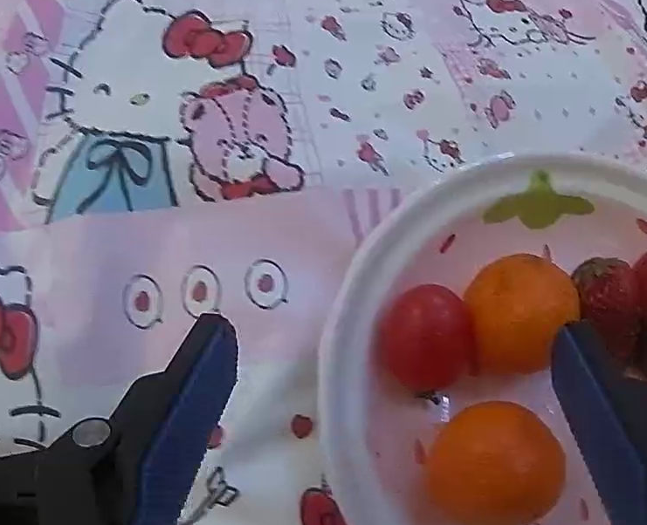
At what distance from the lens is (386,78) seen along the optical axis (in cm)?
23.1

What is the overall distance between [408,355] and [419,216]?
5.2 centimetres

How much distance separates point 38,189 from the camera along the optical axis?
0.185m

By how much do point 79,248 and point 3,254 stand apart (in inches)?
1.18

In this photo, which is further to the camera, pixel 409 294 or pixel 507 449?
pixel 409 294

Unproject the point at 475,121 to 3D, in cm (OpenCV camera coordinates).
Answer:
(6.5, -6.0, 22.0)

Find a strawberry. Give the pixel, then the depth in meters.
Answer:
(608, 294), 0.177 meters

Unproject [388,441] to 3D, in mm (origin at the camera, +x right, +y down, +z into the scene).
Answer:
(20, 59, 170)

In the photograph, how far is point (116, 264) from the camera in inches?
7.17

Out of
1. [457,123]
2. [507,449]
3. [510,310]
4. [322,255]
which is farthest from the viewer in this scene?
[457,123]

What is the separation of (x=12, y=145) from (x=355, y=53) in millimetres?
160

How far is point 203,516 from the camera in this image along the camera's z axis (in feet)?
0.534

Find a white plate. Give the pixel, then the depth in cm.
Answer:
(353,412), 16.4 cm

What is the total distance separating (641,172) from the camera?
0.661 feet

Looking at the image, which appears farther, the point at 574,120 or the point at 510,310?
the point at 574,120

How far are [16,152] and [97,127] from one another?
36mm

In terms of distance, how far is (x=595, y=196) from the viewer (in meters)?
0.207

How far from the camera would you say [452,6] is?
0.262m

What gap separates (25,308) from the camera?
0.551 feet
